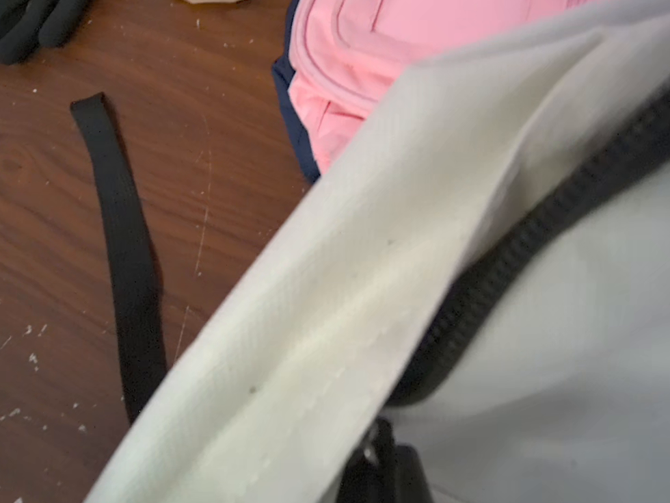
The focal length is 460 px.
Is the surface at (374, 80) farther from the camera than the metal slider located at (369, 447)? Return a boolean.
true
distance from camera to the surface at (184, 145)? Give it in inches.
13.5 in
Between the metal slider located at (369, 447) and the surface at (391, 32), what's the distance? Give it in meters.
0.214 m
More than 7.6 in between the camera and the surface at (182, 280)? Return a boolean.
true
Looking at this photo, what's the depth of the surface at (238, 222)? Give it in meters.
0.314 m
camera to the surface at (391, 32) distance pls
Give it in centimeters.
24.4 cm
